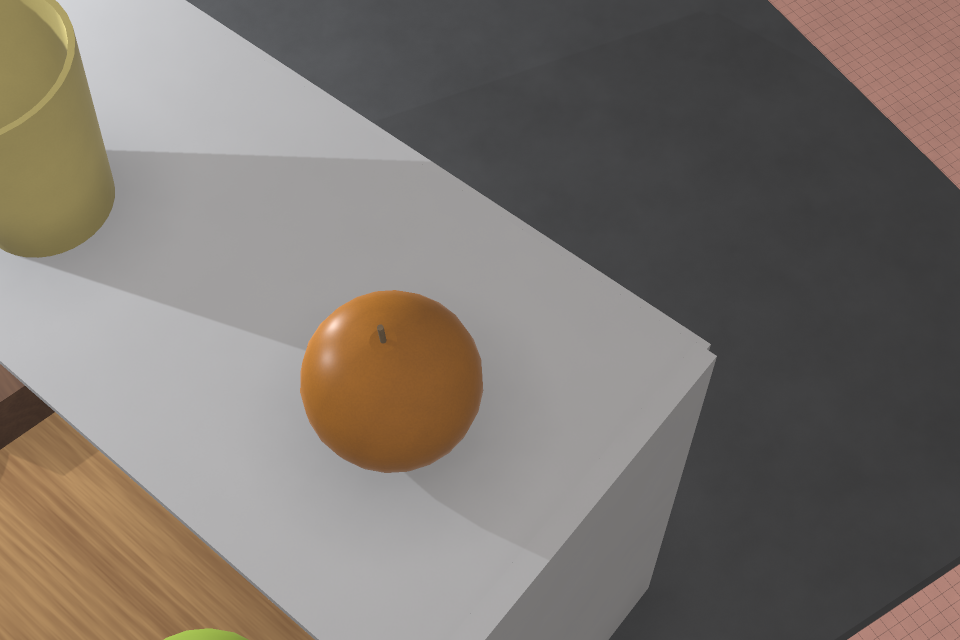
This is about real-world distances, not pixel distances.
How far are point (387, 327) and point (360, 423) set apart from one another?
3.8 centimetres

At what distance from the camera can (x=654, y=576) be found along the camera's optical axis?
0.81 metres

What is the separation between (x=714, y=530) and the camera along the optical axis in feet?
2.70

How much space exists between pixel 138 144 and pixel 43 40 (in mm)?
76

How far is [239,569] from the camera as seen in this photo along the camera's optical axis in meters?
0.47

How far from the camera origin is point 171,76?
0.60 meters

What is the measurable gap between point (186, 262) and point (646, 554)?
1.065 feet

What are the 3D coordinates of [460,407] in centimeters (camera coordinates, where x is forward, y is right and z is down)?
(45.2, -0.7, 3.4)

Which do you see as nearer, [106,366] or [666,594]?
[106,366]

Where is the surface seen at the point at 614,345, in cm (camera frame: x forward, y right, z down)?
(51.7, 5.9, 1.1)

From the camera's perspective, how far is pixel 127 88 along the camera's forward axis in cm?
60.1

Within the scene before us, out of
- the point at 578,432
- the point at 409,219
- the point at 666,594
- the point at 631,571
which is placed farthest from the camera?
the point at 666,594

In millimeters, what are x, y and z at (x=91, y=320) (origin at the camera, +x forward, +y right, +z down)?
(533, -176, 0)

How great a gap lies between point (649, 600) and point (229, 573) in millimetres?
304

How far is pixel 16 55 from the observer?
0.53 m

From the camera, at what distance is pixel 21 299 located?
0.54 meters

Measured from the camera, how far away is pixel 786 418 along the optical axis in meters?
0.86

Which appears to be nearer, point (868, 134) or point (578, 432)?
point (578, 432)

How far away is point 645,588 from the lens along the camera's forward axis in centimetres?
79.4

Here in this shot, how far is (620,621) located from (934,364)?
0.31 meters

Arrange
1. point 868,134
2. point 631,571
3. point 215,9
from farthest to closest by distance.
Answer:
point 215,9
point 868,134
point 631,571

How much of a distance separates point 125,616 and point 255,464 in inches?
7.49
